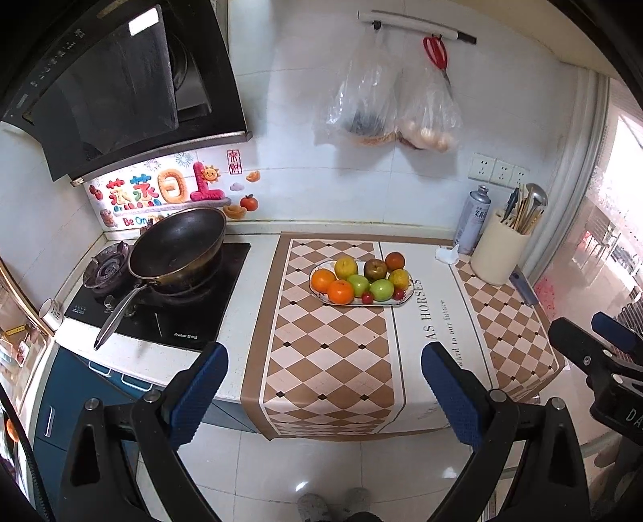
> Can you tell how far point (114, 259) is from the camera? I need it in millimetres. Reply in plain English.
Depth: 691 mm.
> Can you tell how far point (232, 376) is from the camera? I need it in millimetres. Reply in plain English.
Depth: 466 mm.
> Can you tell how far point (133, 316) is from the camera? I need it in millimetres. Reply in plain English.
Depth: 556 mm.
> Can you tell how far point (338, 108) is from the camera? I need it in millimetres. Reply in plain English.
Depth: 445 mm.
